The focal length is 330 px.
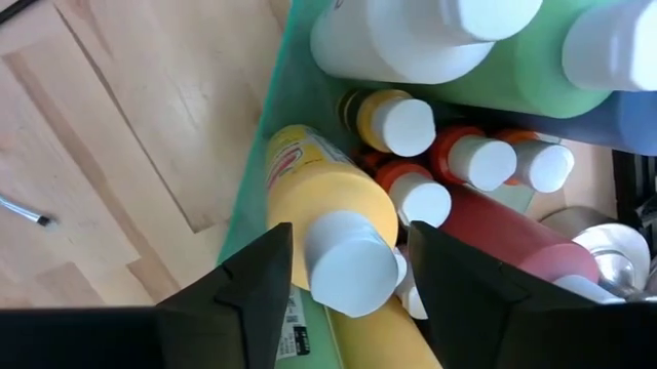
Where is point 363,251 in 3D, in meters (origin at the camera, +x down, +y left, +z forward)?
(0.020, -0.010, 0.096)

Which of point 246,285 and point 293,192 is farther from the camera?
point 293,192

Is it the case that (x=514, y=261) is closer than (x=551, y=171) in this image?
Yes

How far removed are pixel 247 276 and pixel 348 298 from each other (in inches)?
1.61

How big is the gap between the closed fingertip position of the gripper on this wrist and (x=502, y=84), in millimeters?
83

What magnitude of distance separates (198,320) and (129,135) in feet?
0.74

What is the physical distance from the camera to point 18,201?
0.23m

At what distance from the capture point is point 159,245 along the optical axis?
251 millimetres

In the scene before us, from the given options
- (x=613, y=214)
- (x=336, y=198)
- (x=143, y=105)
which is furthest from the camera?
(x=613, y=214)

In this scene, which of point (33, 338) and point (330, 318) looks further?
point (330, 318)

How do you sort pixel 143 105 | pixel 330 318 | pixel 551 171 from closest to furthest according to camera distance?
pixel 551 171, pixel 330 318, pixel 143 105

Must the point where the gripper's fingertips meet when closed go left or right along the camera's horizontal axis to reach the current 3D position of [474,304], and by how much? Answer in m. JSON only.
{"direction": "right", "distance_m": 0.021}

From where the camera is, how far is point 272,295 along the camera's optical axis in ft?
0.25

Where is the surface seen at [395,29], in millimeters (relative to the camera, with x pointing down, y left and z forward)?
(-47, -21, 102)

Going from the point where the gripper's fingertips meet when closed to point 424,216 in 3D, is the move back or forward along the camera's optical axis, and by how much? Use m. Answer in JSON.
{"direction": "forward", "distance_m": 0.060}

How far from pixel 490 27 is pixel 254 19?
17.8 cm

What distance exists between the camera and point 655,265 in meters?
0.31

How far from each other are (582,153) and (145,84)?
0.36 m

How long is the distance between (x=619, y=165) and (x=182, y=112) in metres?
0.38

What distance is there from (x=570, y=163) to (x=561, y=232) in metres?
0.15

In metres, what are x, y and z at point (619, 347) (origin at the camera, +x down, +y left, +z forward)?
(0.020, -0.036, 0.040)

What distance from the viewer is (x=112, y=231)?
0.794 feet

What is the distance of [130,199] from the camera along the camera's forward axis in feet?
0.78

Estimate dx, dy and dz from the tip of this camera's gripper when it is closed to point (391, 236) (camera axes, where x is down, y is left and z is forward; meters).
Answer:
(0.002, -0.014, 0.018)

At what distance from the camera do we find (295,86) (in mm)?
236

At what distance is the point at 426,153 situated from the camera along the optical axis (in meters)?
0.20

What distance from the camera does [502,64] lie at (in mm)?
123
